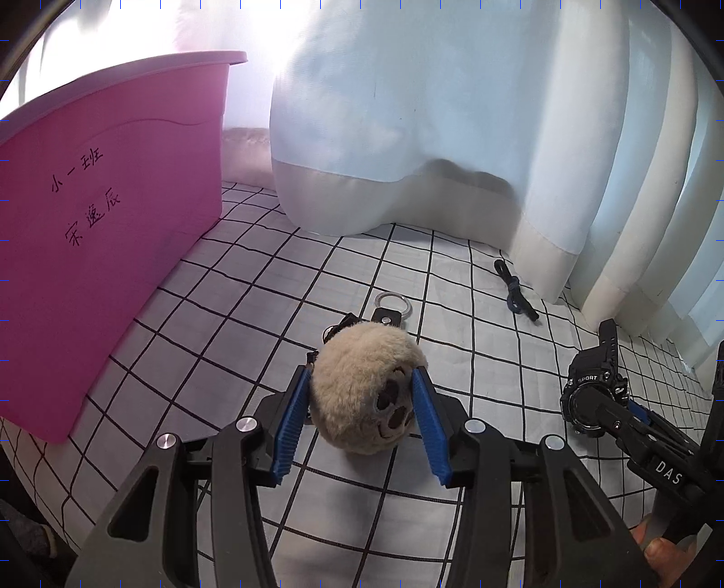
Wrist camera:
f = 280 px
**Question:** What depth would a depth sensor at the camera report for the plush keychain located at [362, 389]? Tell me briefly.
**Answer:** The plush keychain located at [362, 389] sits 10cm from the camera.

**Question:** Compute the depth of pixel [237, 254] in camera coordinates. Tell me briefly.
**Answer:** Along the camera's viewing axis, pixel [237, 254] is 24cm out.

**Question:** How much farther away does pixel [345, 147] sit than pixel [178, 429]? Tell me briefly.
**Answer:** Along the optical axis, pixel [345, 147] lies beyond pixel [178, 429] by 9cm.

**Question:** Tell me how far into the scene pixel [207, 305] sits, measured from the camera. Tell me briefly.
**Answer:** The picture puts pixel [207, 305] at a depth of 20cm.

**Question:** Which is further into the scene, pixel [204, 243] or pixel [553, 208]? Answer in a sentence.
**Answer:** Depth comparison of pixel [204, 243] and pixel [553, 208]: the farther is pixel [204, 243].

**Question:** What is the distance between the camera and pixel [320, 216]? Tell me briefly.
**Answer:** From the viewpoint of this photo, pixel [320, 216] is 27cm away.

